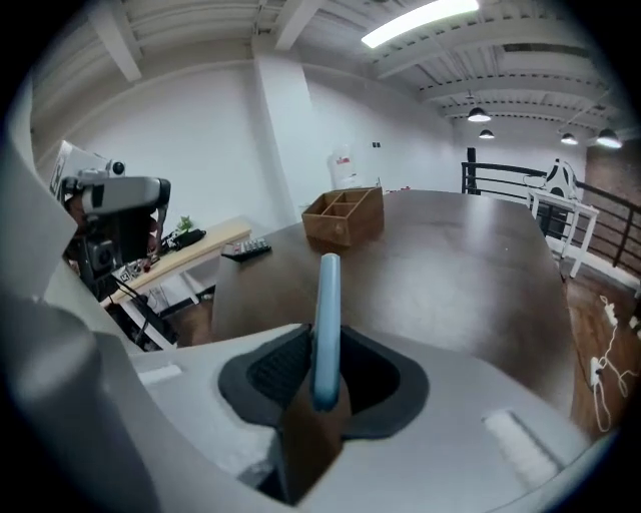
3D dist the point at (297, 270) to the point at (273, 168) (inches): 67
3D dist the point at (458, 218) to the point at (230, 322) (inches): 25
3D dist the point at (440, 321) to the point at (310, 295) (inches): 7
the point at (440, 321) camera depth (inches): 6
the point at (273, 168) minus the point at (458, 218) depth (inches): 47
